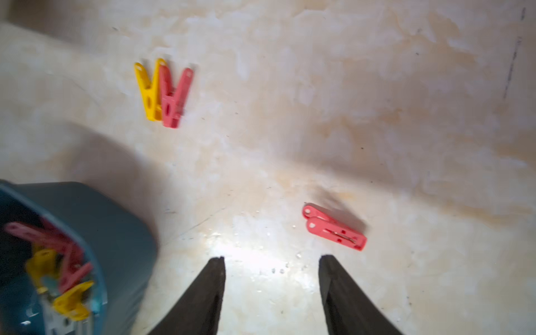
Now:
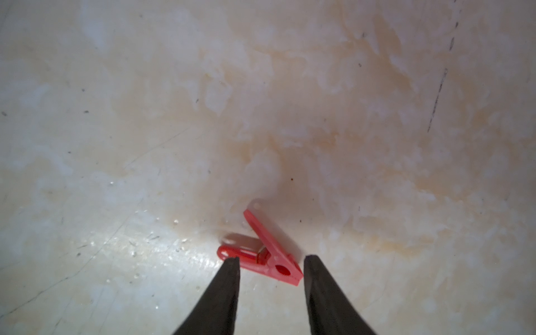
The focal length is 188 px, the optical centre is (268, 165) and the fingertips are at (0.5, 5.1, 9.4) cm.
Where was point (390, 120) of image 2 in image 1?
[455, 93]
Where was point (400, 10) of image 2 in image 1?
[455, 2]
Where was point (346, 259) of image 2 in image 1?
[419, 219]
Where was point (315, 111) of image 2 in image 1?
[379, 95]
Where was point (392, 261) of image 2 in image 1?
[474, 227]
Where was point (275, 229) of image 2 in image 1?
[350, 188]
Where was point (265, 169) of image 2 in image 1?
[340, 141]
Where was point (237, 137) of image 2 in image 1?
[319, 120]
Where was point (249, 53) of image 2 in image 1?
[327, 64]
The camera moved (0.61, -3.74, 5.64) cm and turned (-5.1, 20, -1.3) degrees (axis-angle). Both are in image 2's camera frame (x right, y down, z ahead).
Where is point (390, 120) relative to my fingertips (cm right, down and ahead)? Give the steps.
Same point in image 1: (455, 93)
Lens distortion: small
Corrected for the turn = (455, 93) rotated by (5.1, -20, 1.3) degrees = (360, 95)
Disparity in x = 360 − 390 = -30 px
Pixels from centre = 360 − 268 = 92 px
Depth = (focal length × move right − pixels from centre × move ahead) / disparity = (188 × 0.61 − 92 × 5.64) / (-30) = (114.68 − 518.88) / (-30) = -404.2 / (-30) = 13.5 cm
Right of the camera ≈ 8.8 cm
Down from the camera ≈ -3.0 cm
From the fingertips = (right, down, depth) − fingertips = (8.8, -3.0, 13.5) − (0.5, 5.1, 9.4) = (8.3, -8.1, 4.1) cm
If I closed now, would that point be between the fingertips? no
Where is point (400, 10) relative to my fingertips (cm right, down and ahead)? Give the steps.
Same point in image 1: (455, 2)
Lens distortion: small
Corrected for the turn = (455, 2) rotated by (5.1, -20, 1.3) degrees = (366, 17)
Disparity in x = 366 − 400 = -34 px
Pixels from centre = 366 − 268 = 98 px
Depth = (focal length × move right − pixels from centre × move ahead) / disparity = (188 × 0.61 − 98 × 5.64) / (-34) = (114.68 − 552.72) / (-34) = -438.04 / (-34) = 12.9 cm
Right of the camera ≈ 9.1 cm
Down from the camera ≈ -9.9 cm
From the fingertips = (right, down, depth) − fingertips = (9.1, -9.9, 12.9) − (0.5, 5.1, 9.4) = (8.6, -15.0, 3.5) cm
If I closed now, would that point be between the fingertips? no
